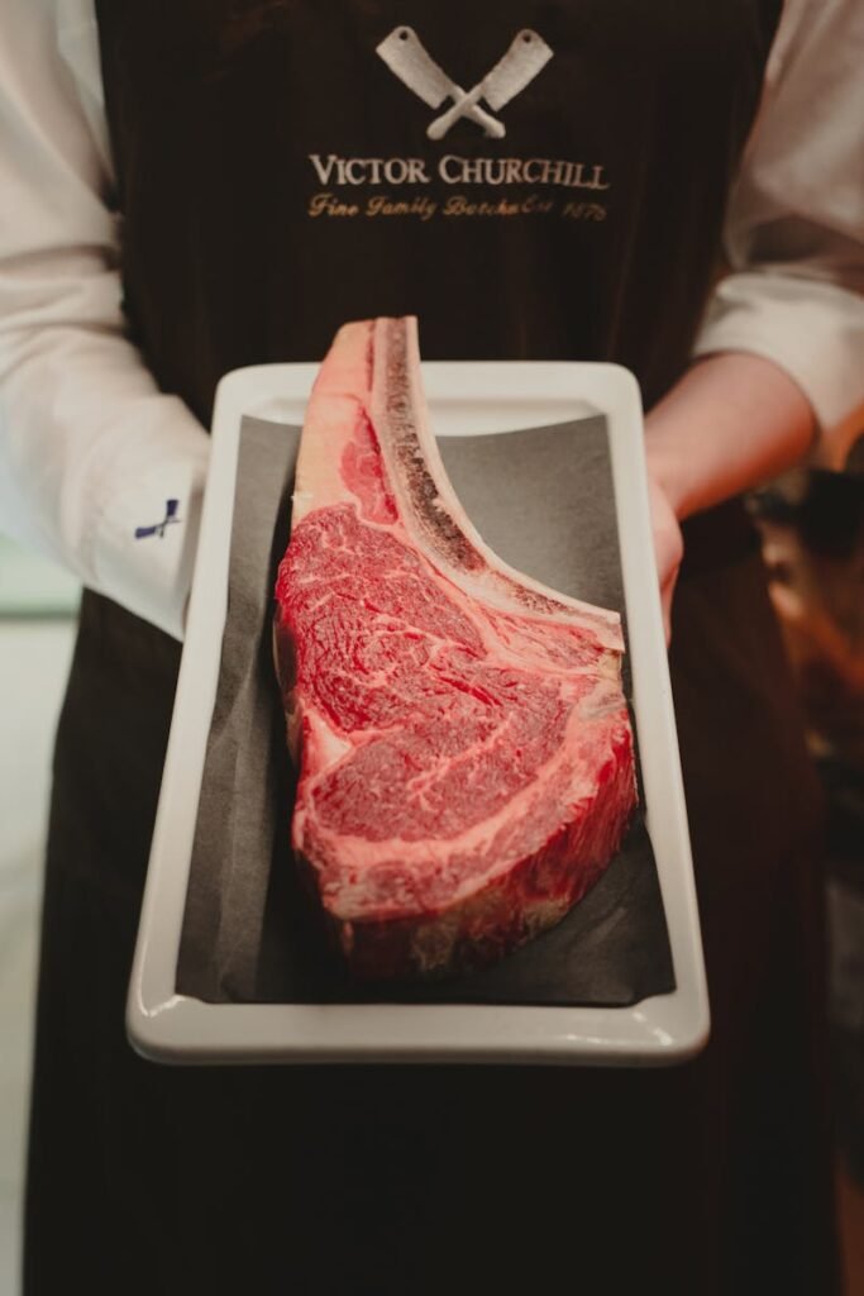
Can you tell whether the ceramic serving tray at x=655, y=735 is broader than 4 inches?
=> Yes
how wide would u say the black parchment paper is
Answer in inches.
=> Side to side, the width of the black parchment paper is about 7.6 inches.
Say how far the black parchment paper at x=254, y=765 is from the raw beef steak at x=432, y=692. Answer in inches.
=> The straight-line distance between the black parchment paper at x=254, y=765 and the raw beef steak at x=432, y=692 is 3.4 inches.
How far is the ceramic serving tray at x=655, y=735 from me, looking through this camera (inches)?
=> The depth of the ceramic serving tray at x=655, y=735 is 30.3 inches.
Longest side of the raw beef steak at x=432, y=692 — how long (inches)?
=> The span of the raw beef steak at x=432, y=692 along its longest direction is 11.3 inches.
